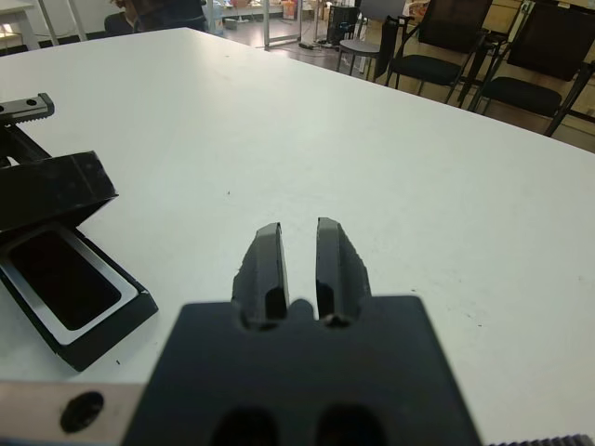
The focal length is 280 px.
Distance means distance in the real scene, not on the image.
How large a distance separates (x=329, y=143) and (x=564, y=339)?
0.316 m

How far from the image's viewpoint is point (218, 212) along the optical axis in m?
0.253

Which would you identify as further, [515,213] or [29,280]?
[515,213]

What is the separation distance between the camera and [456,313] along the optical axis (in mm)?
198

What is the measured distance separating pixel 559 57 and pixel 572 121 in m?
0.553

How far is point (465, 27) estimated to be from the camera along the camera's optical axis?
2.287m

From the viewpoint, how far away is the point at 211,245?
8.79 inches

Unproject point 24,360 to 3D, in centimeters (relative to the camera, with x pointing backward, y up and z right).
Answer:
(-15.0, -6.9, -16.0)

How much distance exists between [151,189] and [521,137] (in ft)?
1.899

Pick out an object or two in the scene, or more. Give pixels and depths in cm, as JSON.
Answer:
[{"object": "box", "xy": [93, 329], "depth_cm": 14.7}]

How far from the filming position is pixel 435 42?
249.0 cm

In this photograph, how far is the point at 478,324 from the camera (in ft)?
0.634

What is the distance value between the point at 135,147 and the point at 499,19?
10.069 ft

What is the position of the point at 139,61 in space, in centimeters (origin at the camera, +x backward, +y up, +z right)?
(-58.2, 37.7, -35.7)

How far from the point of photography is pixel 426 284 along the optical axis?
21.5 cm

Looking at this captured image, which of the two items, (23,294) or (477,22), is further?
(477,22)

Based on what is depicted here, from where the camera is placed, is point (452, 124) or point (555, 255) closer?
point (555, 255)

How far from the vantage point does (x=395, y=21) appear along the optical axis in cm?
241.3
